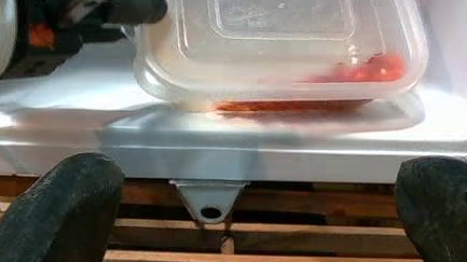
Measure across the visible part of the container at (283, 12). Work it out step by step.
Physical size ≈ 17.4 cm
Endpoints: (168, 12), (417, 12)
Size in pixels = 417 - 168 = 249 px
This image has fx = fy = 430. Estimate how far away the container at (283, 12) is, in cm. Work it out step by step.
Distance = focal length × physical size / size in pixels = 430 × 17.4 / 249 = 30.0 cm
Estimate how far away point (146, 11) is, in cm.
25.3
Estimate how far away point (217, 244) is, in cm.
25.6
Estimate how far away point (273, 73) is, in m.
0.278
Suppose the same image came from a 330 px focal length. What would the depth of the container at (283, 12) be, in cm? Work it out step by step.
Distance = focal length × physical size / size in pixels = 330 × 17.4 / 249 = 23.1 cm
